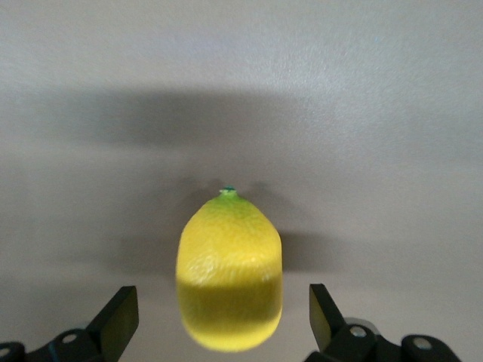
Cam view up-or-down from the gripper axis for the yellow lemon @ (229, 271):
Up
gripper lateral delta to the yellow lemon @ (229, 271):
Right 0.4 centimeters
